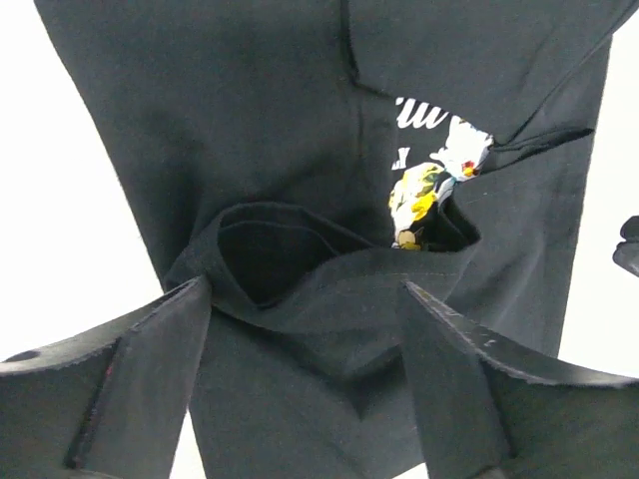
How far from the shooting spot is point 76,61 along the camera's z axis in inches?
5.26

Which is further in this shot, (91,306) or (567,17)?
(567,17)

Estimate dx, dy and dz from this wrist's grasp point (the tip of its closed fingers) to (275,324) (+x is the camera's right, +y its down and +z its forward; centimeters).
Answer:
(-1.2, 1.7, 1.4)

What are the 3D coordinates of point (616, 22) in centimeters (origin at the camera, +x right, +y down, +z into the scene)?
(16.0, -11.8, 20.8)

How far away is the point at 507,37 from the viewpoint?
0.192m

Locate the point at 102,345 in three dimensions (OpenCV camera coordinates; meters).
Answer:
(-0.046, 0.022, 0.082)

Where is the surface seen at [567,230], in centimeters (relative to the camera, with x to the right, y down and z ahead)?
(17.0, -0.8, 26.4)

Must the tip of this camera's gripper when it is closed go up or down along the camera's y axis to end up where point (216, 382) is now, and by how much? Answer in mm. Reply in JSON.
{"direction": "down", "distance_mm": 52}

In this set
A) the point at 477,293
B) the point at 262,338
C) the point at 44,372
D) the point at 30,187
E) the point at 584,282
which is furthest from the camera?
the point at 584,282

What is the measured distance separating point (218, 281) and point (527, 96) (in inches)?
7.41

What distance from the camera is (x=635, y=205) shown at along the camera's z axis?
30.5 centimetres

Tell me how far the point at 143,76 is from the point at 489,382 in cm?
14.7

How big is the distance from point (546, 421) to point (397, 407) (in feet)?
0.642

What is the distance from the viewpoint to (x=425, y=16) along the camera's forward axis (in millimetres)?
168

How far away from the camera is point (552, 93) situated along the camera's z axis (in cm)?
21.4

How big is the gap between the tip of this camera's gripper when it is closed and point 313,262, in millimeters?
39

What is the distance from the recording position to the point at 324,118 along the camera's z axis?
0.549 ft

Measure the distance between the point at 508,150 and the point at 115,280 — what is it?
214 millimetres

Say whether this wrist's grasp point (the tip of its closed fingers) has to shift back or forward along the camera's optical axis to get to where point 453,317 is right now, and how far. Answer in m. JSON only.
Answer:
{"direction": "back", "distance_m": 0.045}

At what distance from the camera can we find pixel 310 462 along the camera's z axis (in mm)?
242

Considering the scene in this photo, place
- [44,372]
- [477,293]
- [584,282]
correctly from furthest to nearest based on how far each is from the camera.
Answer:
[584,282] > [477,293] > [44,372]

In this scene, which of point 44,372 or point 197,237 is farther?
point 197,237

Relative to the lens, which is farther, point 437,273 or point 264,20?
point 437,273

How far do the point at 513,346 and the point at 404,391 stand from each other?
0.159 metres

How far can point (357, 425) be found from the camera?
0.230 m

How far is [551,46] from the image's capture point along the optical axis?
0.664 feet

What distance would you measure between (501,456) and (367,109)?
0.463 feet
